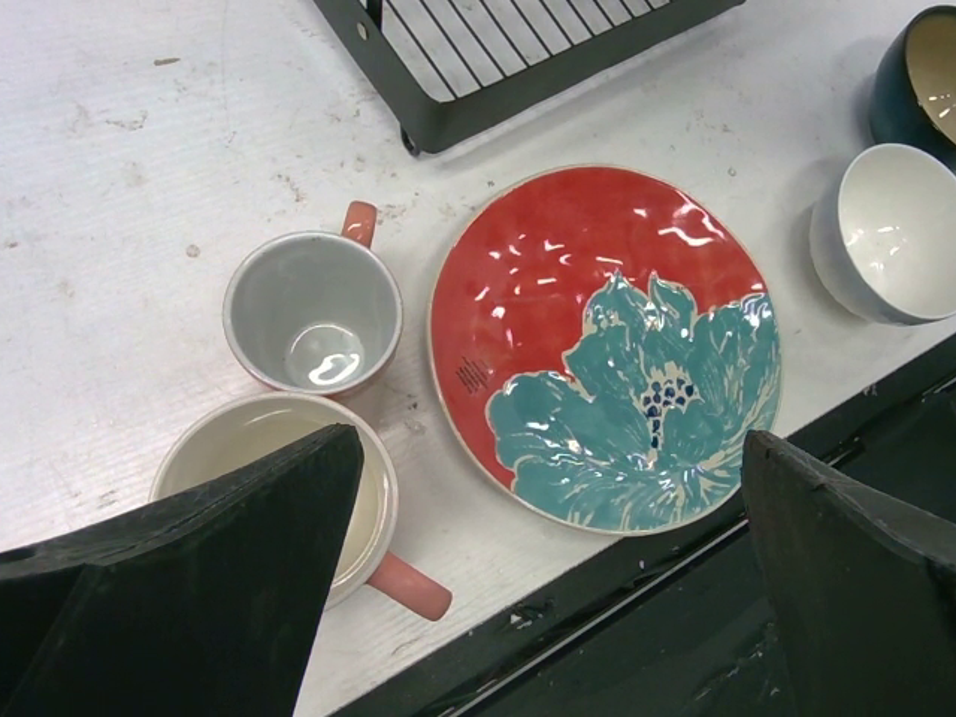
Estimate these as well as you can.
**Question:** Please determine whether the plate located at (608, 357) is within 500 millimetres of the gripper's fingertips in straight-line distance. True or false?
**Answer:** true

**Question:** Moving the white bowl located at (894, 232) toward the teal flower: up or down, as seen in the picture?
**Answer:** down

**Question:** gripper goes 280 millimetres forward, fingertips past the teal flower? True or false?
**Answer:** true

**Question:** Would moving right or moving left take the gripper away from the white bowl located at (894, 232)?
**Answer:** left

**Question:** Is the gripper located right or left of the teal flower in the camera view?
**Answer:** left

